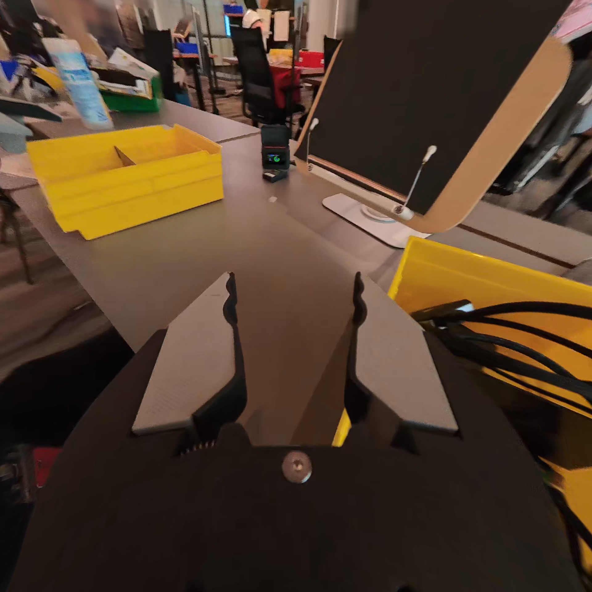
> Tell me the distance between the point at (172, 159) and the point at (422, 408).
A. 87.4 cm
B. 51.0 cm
B. 51.0 cm
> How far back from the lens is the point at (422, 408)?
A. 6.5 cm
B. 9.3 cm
A. 6.5 cm
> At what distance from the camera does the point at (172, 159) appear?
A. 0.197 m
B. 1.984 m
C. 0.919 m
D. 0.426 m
D. 0.426 m
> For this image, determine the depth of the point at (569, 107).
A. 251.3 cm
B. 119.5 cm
B. 119.5 cm
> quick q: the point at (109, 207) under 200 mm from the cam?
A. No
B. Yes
A. No
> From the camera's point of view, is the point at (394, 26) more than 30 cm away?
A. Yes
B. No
A. Yes
